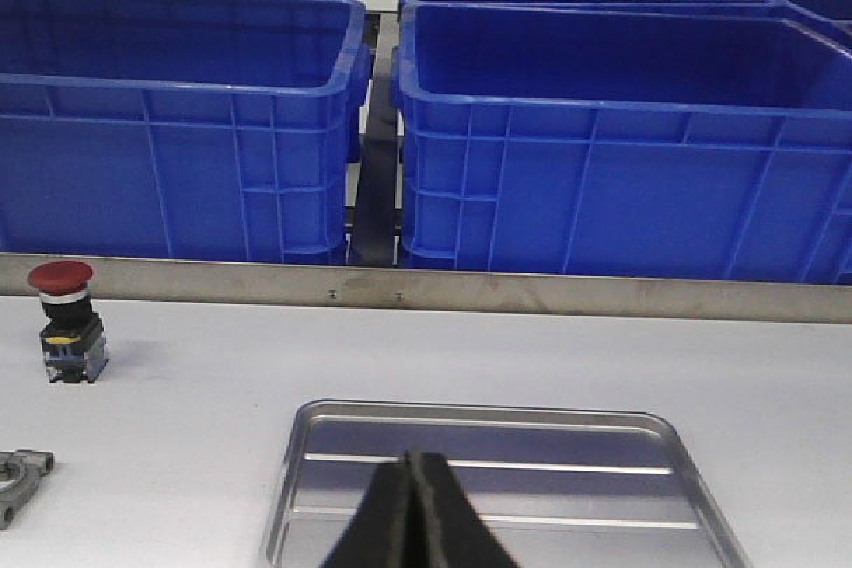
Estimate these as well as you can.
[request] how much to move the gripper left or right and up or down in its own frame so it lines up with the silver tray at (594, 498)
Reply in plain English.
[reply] It's 10.4 centimetres right and 15.7 centimetres down.
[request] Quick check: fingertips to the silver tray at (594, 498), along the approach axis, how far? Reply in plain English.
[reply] 22.9 centimetres more.
